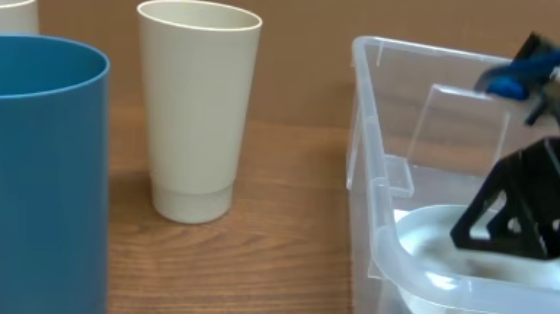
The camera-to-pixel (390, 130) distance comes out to 50.4 centimeters.
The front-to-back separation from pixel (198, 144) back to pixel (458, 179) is 15.5 centimeters.
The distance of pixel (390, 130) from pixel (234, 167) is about 19.0 centimeters.
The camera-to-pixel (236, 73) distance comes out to 33.9 centimeters.
